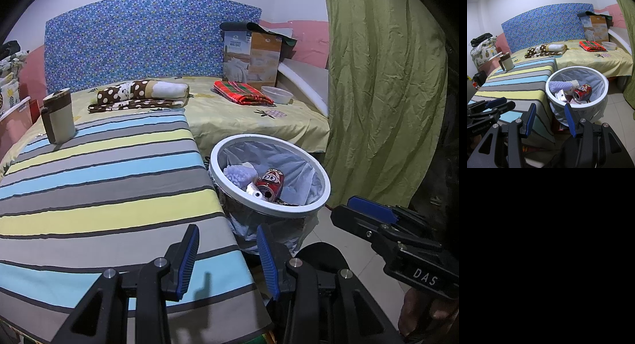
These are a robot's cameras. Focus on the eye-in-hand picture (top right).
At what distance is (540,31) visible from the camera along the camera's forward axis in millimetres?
1293

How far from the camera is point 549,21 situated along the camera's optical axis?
45.43 inches

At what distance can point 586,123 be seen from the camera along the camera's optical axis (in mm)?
68

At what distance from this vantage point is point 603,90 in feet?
0.825

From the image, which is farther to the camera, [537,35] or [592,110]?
[537,35]

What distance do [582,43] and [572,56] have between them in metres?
0.385

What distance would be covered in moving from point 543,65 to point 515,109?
31.4 cm

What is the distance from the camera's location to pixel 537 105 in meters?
0.247

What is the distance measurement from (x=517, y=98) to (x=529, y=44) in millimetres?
1515

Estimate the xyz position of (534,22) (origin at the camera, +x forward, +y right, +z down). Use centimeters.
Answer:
(117.7, -30.3, -119.3)

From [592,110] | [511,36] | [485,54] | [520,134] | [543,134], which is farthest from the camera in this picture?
[511,36]

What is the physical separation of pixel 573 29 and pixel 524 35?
98.2 centimetres

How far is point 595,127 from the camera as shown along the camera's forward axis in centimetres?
6.4

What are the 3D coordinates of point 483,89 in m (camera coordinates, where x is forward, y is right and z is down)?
(0.435, -0.508, 0.036)

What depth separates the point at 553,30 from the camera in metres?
1.275

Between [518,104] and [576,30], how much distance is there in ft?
5.151

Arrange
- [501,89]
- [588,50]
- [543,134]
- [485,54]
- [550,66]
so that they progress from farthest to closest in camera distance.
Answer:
[485,54] → [588,50] → [550,66] → [501,89] → [543,134]

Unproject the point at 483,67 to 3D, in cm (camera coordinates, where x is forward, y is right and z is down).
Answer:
(104.8, -121.9, -31.2)

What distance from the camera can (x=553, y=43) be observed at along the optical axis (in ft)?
4.412

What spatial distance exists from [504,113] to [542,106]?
14.2cm

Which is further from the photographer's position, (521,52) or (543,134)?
(521,52)

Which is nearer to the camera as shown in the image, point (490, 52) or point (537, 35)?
point (490, 52)

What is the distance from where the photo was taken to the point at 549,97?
0.839 ft
